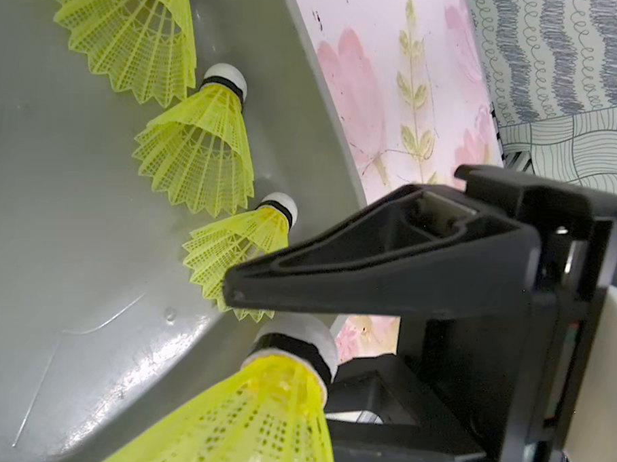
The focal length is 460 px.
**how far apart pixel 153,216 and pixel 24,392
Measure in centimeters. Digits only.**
10.3

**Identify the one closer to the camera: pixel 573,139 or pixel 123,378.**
pixel 123,378

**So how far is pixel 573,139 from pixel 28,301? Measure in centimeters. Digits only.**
64.3

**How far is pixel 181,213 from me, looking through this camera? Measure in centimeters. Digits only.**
27.7

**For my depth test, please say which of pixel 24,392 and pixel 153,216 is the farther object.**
pixel 153,216

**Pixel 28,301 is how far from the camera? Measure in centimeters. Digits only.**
22.1

